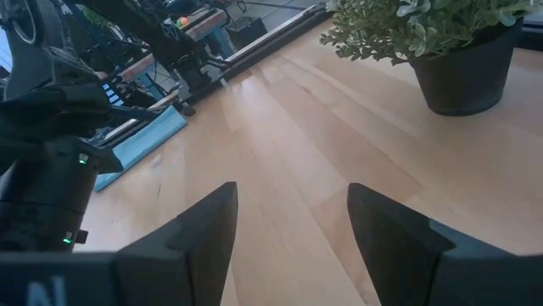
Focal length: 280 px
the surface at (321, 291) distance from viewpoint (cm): 21
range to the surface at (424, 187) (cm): 23
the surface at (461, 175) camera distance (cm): 22
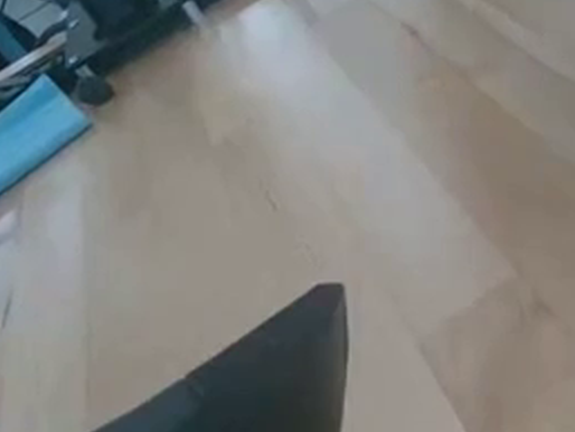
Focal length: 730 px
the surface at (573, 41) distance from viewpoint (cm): 35
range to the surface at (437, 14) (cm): 44
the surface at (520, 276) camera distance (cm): 26
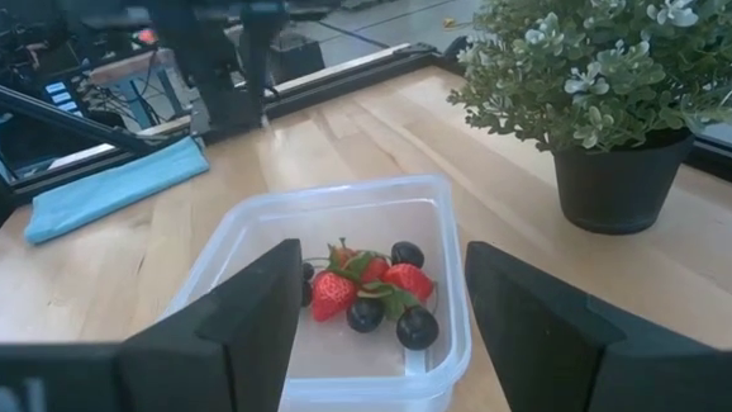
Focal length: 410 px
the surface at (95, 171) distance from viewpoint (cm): 59
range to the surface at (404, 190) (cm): 31
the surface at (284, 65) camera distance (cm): 232
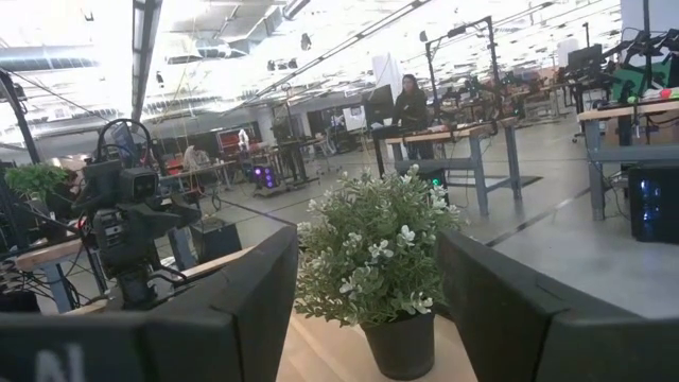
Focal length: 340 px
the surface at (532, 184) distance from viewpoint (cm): 375
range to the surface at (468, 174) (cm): 349
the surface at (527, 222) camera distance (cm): 290
